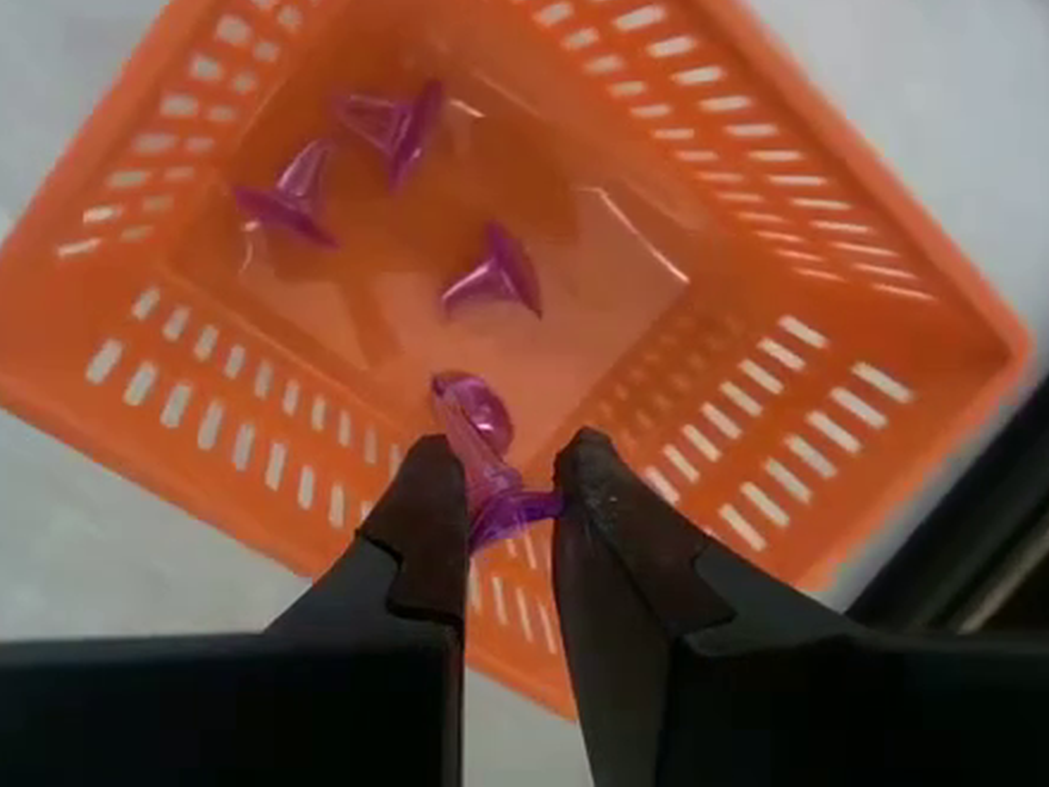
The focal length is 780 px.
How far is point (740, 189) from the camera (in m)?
0.163
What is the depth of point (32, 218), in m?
0.106
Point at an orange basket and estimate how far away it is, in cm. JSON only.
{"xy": [785, 361], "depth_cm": 18.2}
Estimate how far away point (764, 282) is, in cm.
18.7
